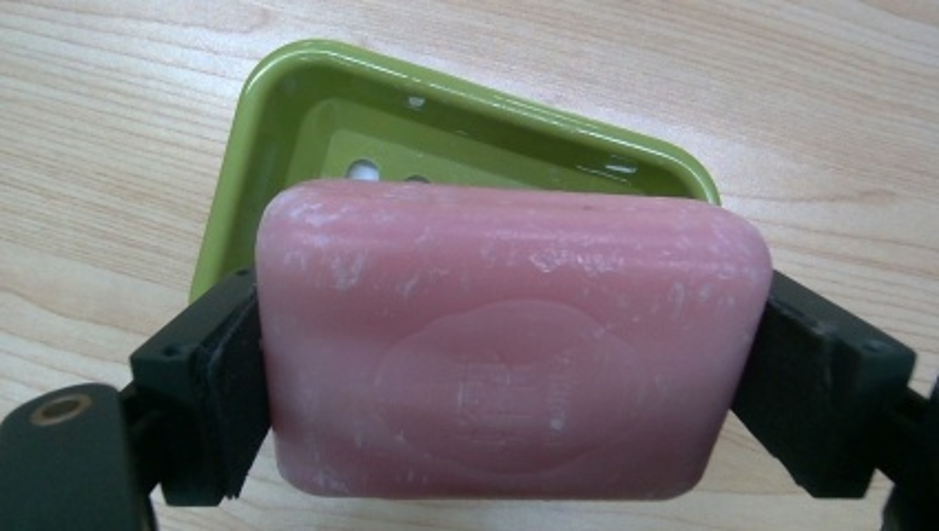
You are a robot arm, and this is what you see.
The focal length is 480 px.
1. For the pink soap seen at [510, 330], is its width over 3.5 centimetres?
yep
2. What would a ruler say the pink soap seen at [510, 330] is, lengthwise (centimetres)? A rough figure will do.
7 centimetres
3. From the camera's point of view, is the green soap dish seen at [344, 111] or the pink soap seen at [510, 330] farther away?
the green soap dish
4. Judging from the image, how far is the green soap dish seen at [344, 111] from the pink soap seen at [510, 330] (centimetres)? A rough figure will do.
10 centimetres
